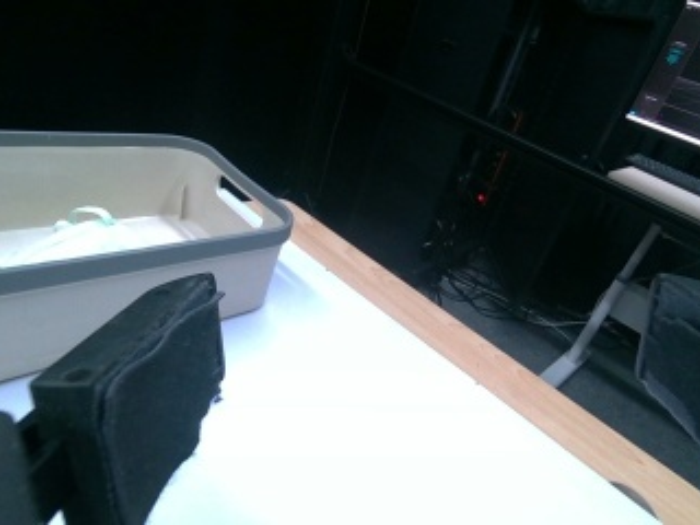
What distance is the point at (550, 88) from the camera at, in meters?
1.79

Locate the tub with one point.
(145, 257)

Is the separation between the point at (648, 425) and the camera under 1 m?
No

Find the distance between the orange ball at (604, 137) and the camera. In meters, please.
Orange ball not found

